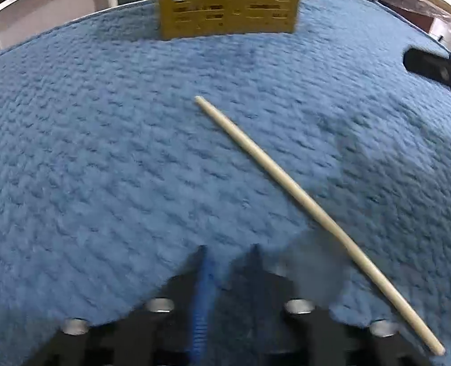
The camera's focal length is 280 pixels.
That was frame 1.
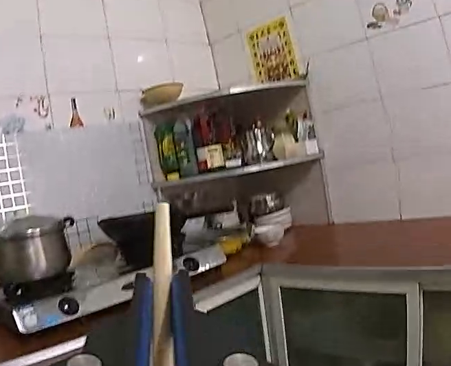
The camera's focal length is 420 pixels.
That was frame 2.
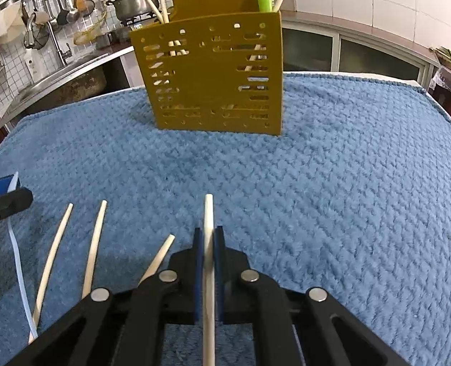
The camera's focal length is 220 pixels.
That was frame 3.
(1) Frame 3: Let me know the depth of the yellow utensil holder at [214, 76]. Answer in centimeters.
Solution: It's about 20.0 centimeters away.
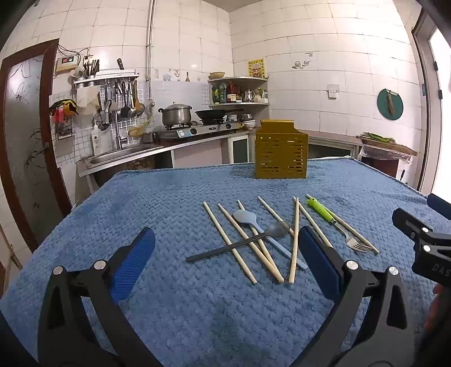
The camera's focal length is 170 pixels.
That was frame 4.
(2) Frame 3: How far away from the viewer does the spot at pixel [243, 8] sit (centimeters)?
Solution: About 19.6 centimeters.
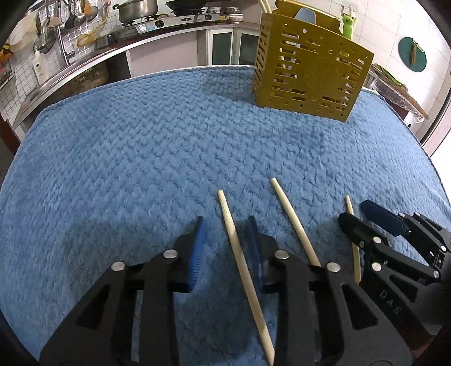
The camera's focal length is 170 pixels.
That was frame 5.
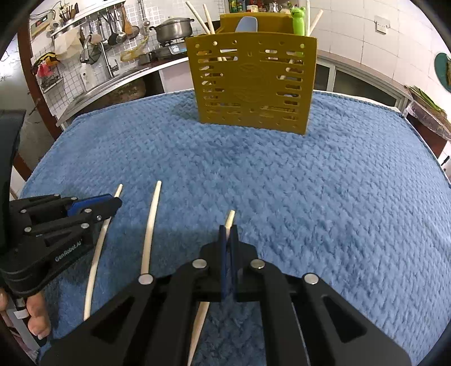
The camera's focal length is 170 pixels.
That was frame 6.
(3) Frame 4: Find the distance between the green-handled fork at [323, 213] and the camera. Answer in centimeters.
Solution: Roughly 28.8 centimeters.
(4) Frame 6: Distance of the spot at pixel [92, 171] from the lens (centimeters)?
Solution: About 20.9 centimeters from the camera.
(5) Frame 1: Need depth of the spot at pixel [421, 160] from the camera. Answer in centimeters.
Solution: About 17.5 centimeters from the camera.
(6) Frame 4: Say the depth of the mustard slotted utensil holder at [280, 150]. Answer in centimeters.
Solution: Maybe 46.0 centimeters.
